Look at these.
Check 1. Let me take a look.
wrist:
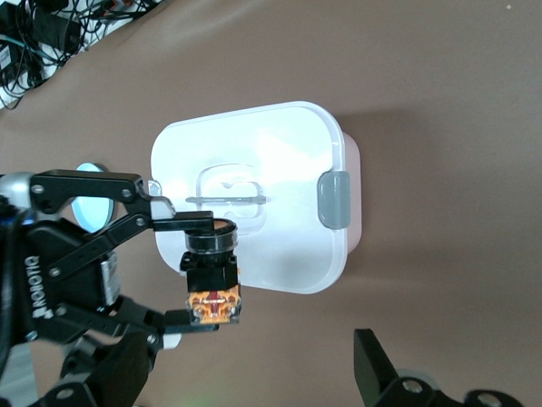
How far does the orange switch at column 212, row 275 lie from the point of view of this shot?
About 8.5 inches.
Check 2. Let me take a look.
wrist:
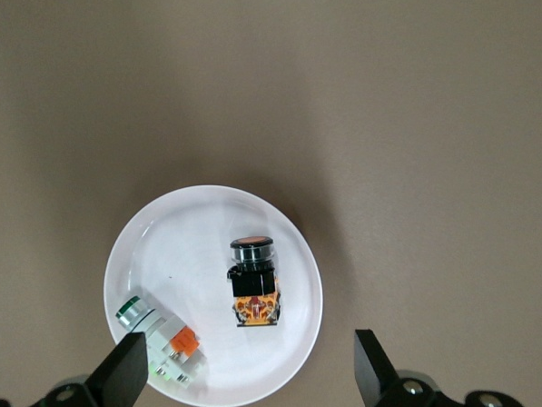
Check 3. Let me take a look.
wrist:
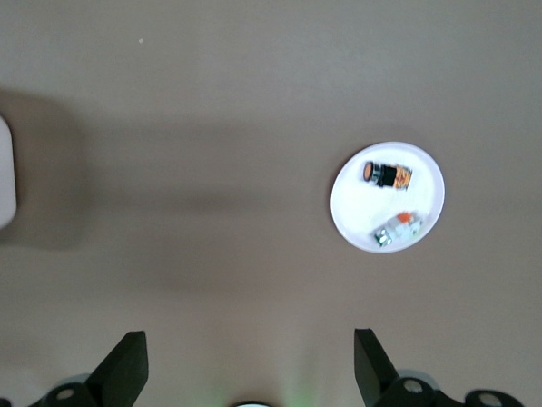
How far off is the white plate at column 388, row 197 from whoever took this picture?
About 22.9 inches.
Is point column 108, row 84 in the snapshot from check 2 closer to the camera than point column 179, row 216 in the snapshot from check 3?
Yes.
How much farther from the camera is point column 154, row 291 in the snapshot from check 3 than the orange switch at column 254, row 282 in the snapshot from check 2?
14.3 inches.
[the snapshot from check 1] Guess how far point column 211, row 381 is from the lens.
About 29.4 inches.
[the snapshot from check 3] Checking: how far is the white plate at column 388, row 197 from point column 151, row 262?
About 16.6 inches.
